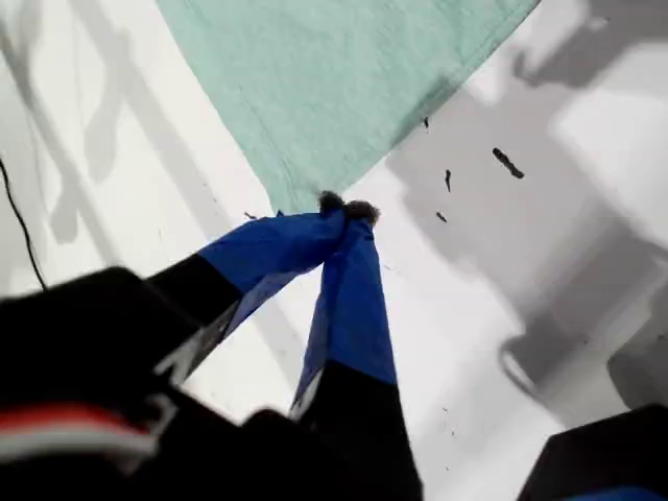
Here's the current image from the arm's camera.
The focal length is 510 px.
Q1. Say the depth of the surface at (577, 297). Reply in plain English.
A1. 8.0 inches or so.

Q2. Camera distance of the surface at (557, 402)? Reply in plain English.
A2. The depth is 8.7 inches.

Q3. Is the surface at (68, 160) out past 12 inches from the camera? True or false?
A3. True.

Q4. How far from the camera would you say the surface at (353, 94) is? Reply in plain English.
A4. 9.5 inches or so.

